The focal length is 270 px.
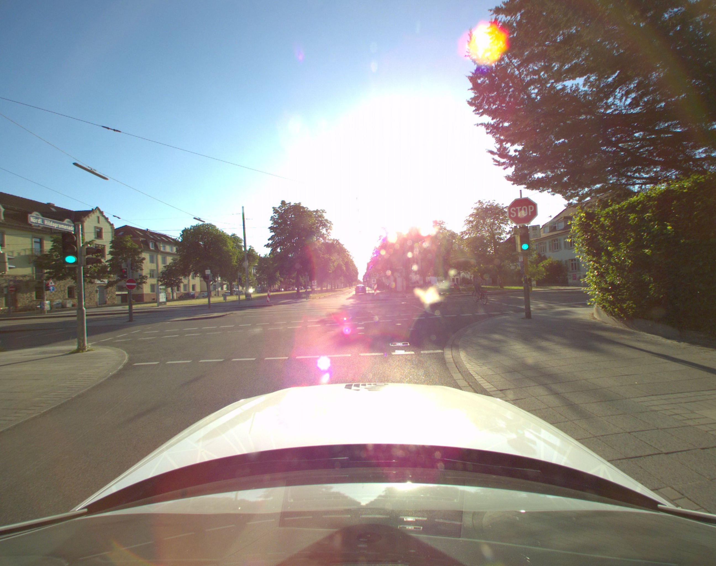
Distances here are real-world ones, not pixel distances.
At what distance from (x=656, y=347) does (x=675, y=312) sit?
1203 mm

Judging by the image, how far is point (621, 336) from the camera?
18.5 feet

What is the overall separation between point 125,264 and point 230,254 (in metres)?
46.1

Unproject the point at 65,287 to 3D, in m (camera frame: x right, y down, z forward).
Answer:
(-47.18, 0.99, 42.48)

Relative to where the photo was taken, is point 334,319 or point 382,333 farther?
point 334,319

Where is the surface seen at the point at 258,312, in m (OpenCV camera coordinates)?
(-6.18, 1.83, 15.77)

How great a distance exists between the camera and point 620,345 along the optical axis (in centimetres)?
501

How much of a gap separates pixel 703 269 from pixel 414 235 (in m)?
28.1

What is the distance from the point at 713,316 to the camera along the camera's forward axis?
15.3 ft

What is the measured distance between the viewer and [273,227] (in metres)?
36.7

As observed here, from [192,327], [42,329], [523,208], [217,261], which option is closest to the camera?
[523,208]

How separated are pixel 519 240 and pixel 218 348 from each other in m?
34.5

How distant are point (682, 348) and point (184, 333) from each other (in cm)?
1321

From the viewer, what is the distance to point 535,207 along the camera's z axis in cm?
889

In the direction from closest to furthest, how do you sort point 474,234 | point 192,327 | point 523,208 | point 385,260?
point 523,208 < point 192,327 < point 474,234 < point 385,260

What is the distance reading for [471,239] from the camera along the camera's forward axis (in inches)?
1400

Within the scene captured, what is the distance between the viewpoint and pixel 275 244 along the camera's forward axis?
3612cm

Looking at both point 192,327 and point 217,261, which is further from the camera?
point 217,261

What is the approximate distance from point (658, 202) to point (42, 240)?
6374cm

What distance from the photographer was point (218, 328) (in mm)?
10609

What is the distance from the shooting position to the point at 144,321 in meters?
14.0

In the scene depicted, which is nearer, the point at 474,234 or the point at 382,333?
the point at 382,333

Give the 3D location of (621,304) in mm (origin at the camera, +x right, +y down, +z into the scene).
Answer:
(6027, 522, 6255)
